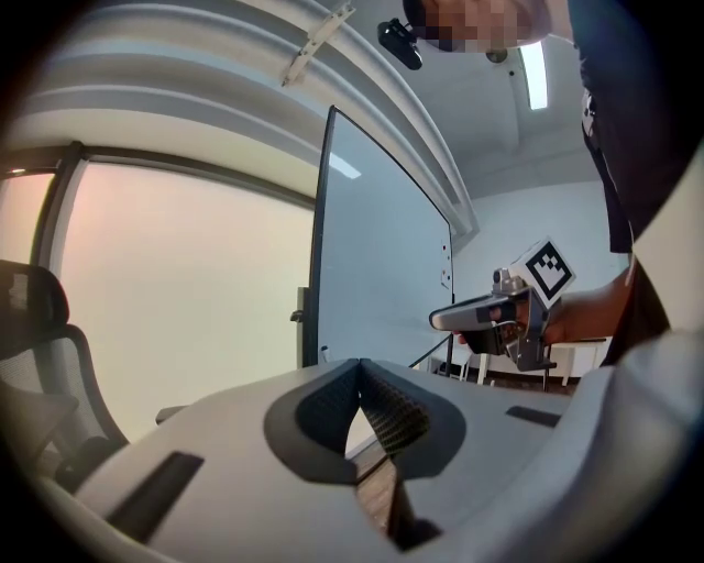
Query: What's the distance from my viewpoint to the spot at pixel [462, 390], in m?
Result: 0.061m
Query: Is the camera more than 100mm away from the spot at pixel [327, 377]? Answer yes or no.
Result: No
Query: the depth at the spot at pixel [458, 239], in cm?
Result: 219.3cm
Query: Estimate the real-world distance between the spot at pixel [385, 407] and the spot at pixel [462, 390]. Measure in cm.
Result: 4.1cm
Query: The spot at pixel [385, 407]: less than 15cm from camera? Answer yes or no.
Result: Yes
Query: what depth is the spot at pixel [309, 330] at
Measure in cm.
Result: 31.6cm
